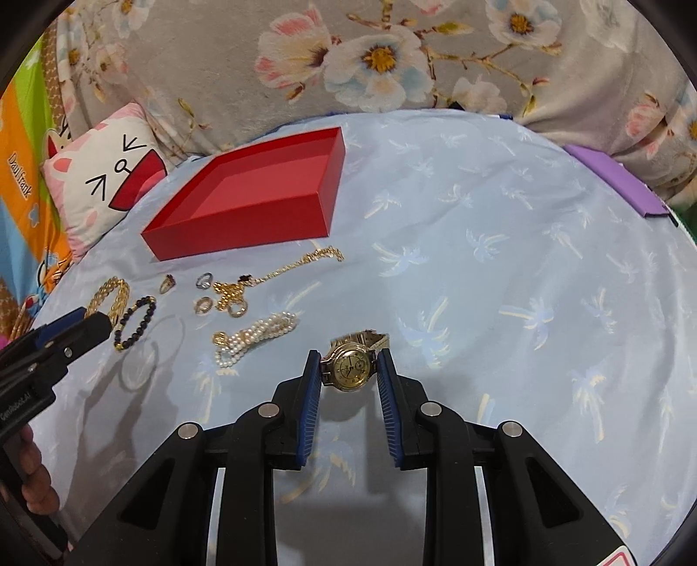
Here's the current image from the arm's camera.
<question>Give me the range from the camera to the glossy pale blue bedsheet near (500, 261). (Unit: centimeters)</question>
<answer>20.4 centimeters</answer>
<question>What is the distance between the shallow red cardboard box near (244, 227) and the glossy pale blue bedsheet near (500, 261), measured point to point? (Unit: centimeters)</question>
<answer>24.1 centimeters</answer>
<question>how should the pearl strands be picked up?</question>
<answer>gently, without tugging the strands</answer>
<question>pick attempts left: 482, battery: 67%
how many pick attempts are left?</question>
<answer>there are 482 pick attempts left.</answer>
<question>Give an estimate of the distance between the gold wristwatch near (350, 368) and pixel (521, 193). (Unit: centimeters)</question>
<answer>31.3 centimeters</answer>
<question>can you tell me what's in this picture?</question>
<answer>a black gripper holds a watch above a pale blue bedsheet with scattered jewelry, an open red box and a cushion near a floral backdrop.</answer>
<question>What's the range from the camera to the shallow red cardboard box near (244, 227)? (Unit: centimeters)</question>
<answer>24.9 centimeters</answer>
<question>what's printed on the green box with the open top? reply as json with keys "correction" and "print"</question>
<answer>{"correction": "the open box is red, not green", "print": "none visible"}</answer>
